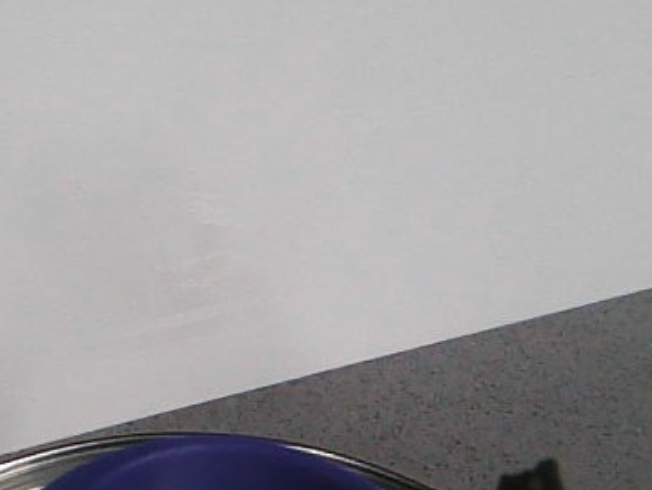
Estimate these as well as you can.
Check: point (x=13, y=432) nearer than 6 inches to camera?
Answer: No
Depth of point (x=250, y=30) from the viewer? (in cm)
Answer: 37.6
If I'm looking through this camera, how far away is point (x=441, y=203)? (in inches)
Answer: 18.6
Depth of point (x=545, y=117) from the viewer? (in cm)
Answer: 48.5
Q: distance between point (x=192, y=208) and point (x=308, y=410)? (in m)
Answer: 0.117
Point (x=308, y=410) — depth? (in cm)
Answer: 43.8
